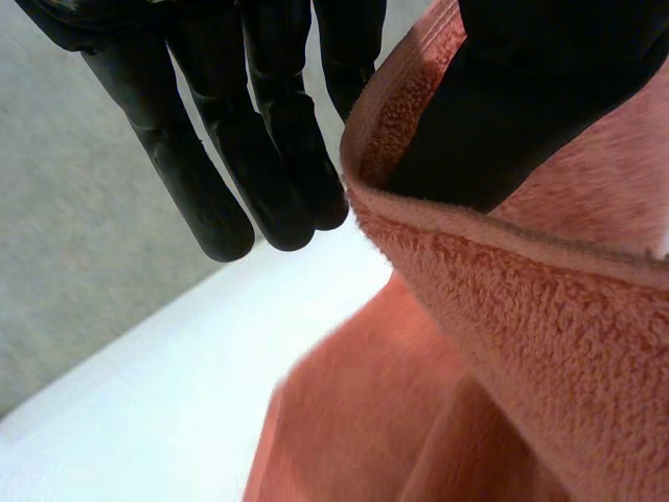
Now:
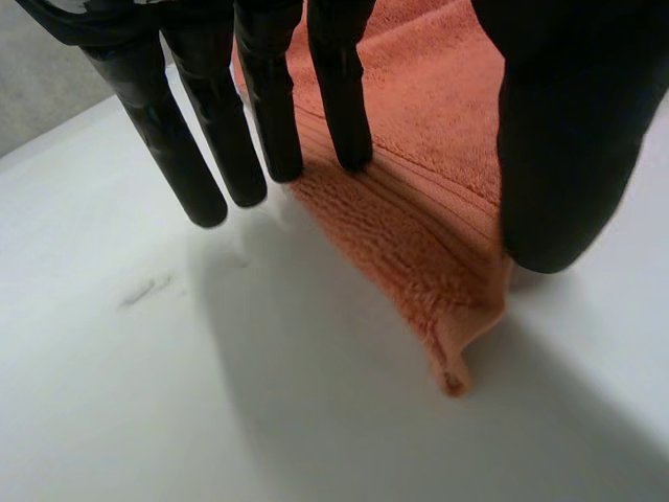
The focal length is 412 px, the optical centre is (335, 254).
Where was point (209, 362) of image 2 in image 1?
out of view
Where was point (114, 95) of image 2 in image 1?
[116, 341]
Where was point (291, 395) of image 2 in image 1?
out of view
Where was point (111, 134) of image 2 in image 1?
[102, 413]
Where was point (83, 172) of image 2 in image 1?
[68, 474]
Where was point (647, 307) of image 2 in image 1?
out of view
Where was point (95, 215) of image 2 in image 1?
out of view
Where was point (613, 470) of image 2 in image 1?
out of view
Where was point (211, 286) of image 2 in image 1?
out of view
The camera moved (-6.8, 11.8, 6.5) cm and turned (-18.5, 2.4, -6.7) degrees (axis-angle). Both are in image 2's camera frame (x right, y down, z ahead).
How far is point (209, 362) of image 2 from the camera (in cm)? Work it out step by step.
In image 1: out of view, so can't triangulate
Depth by eye ≈ 13.5 cm
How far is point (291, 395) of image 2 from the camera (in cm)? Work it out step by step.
In image 1: out of view, so can't triangulate
Depth by eye ≈ 11.5 cm
